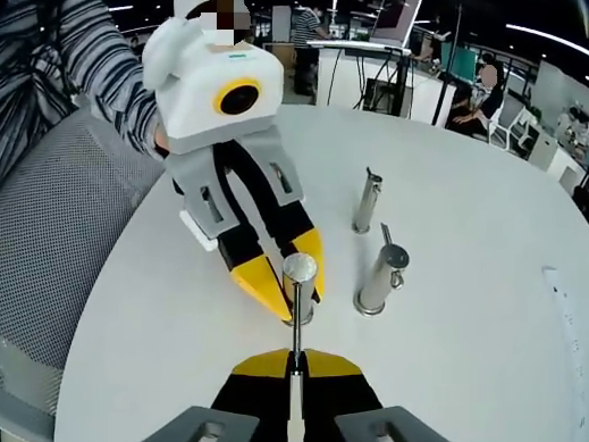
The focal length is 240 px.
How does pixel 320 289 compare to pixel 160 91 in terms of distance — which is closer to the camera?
pixel 160 91

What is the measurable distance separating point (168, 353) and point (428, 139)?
1.851 ft

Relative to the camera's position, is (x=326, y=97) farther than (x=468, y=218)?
Yes

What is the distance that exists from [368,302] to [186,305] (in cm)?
14.6

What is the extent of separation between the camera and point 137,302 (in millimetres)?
171

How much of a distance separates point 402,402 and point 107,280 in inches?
11.24

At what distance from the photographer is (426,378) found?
0.132 m

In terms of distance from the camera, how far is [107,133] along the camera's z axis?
0.244 m

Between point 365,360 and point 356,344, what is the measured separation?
14 mm

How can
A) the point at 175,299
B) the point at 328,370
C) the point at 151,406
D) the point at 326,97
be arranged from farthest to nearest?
1. the point at 326,97
2. the point at 175,299
3. the point at 151,406
4. the point at 328,370

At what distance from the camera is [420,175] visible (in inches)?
12.93

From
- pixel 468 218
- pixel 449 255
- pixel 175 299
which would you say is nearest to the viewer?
pixel 175 299

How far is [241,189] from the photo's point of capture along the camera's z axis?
0.931 feet

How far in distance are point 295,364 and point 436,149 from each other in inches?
18.61

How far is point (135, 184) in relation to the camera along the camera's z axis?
0.284m

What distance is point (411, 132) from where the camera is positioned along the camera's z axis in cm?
45.4

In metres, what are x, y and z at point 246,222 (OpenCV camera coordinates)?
(-0.029, 0.000, 0.147)

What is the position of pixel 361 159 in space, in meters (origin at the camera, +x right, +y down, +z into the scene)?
(0.101, -0.094, 0.345)

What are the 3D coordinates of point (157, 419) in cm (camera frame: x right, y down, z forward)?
(-9.7, 13.8, 10.4)

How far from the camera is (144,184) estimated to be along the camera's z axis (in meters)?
0.297

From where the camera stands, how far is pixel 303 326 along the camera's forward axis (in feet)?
0.550

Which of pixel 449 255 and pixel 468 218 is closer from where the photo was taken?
pixel 449 255

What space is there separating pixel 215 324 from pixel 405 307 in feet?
0.515
